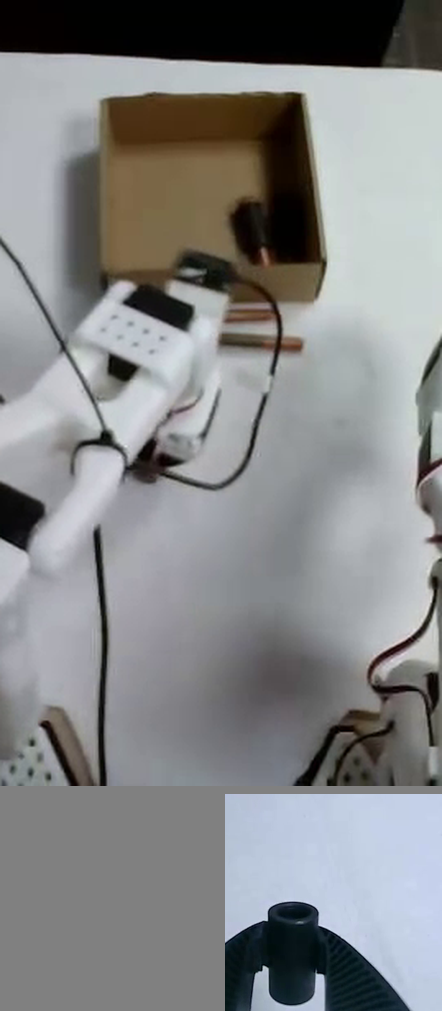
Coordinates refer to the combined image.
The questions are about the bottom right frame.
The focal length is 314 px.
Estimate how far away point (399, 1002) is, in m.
0.09
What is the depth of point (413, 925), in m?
0.21
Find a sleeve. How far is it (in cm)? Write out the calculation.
Pixel: (293, 961)
Endpoints: (293, 1005), (296, 902)
Apparent span = sqrt((296 - 293)^2 + (1005 - 902)^2) = 103 px
True span ≈ 4.2 cm
Depth = focal length * true span / apparent span = 314 * 4.2 / 103 = 12.8 cm
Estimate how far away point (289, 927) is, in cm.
11.6
